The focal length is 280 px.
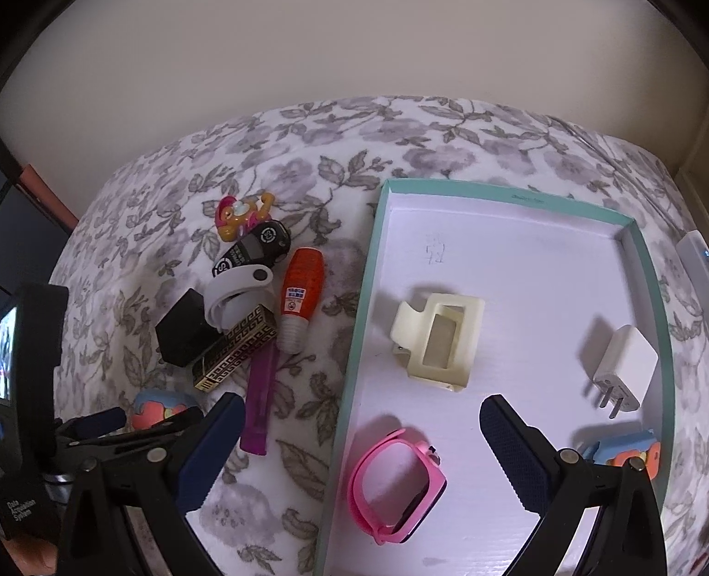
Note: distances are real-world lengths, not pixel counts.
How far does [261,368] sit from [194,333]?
6.1cm

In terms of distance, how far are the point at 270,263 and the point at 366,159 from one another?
151 millimetres

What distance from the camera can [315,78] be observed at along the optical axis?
35.2 cm

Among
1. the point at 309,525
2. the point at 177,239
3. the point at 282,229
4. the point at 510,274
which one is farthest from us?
the point at 177,239

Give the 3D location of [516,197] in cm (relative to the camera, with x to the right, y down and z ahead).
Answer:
(12.7, -7.5, 19.0)

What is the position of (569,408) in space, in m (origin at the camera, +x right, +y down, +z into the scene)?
(0.139, 0.074, 0.130)

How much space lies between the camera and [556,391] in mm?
138

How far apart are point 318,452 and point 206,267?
7.81 inches

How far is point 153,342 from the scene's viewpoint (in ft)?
0.732

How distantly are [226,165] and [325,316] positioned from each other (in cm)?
28.2

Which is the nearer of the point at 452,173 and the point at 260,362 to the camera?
the point at 260,362

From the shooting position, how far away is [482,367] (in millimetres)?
158

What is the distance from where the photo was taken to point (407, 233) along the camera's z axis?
0.215 m

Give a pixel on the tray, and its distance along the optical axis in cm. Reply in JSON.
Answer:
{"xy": [516, 273], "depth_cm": 18.2}

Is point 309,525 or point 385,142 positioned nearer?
point 309,525

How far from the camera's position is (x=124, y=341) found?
0.234 m

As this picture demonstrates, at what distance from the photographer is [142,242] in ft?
1.012

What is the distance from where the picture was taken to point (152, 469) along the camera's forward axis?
5.0 centimetres
